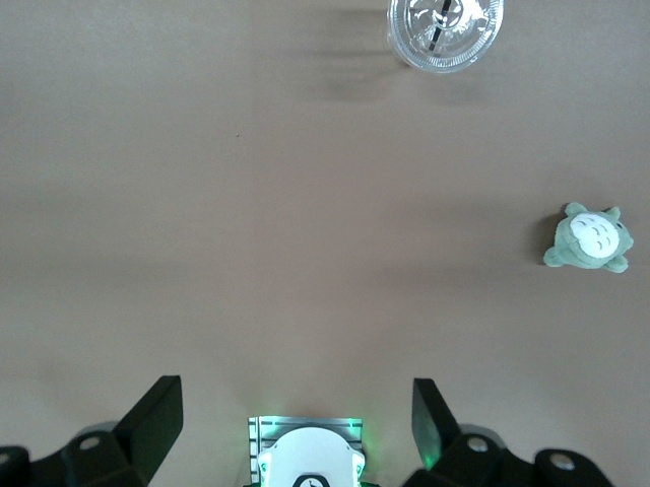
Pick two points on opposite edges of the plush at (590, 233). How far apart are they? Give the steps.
Physical size ≈ 7.6 cm
Opposite edges: (586, 268), (593, 212)
Apparent size = sqrt((593 - 586)^2 + (268 - 212)^2) = 56 px
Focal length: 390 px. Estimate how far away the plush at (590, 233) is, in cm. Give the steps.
Depth = focal length * physical size / apparent size = 390 * 7.6 / 56 = 52.9 cm
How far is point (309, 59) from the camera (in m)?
0.48
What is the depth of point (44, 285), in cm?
58.0
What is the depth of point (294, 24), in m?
0.46
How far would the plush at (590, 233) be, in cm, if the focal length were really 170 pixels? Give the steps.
Depth = focal length * physical size / apparent size = 170 * 7.6 / 56 = 23.1 cm
